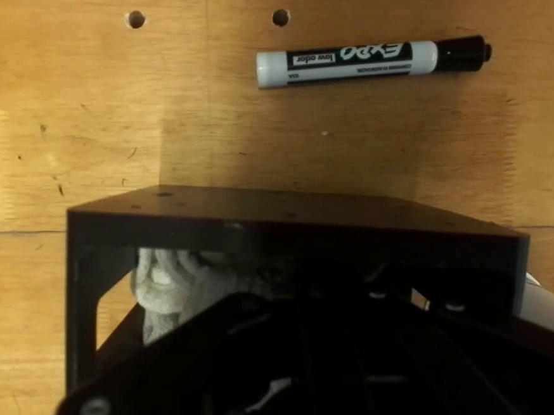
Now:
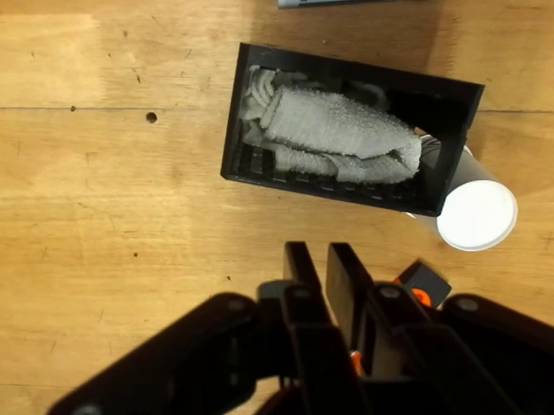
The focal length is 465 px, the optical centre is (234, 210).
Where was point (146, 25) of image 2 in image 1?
[73, 115]
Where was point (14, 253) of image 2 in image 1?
out of view
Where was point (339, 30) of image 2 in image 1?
[346, 117]
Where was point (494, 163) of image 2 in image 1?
out of view
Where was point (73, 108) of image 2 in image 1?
out of view
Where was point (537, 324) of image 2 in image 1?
on the gripper
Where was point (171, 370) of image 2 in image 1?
on the gripper
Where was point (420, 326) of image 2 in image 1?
on the gripper
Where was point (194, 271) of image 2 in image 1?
out of view
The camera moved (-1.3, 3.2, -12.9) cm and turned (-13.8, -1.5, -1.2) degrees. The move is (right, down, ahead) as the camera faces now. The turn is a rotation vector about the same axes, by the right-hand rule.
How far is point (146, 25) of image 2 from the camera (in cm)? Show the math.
Same point in image 1: (73, 115)
Lens distortion: small
With the camera's turn undone = (73, 115) rotated by (13.8, 1.5, 1.2) degrees = (77, -12)
Shift in x = 77 - 146 = -69 px
Pixels from centre = 77 - 234 = -157 px
Depth = (focal length * move right - pixels from centre * move ahead) / shift = (465 * (-1.3) - (-157) * (-12.9)) / (-69) = (-604.5 - 2025.3) / (-69) = -2629.8 / (-69) = 38.1 cm
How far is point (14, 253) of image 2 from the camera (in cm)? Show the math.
Same point in image 1: out of view, so can't triangulate
Depth by eye ≈ 45.9 cm
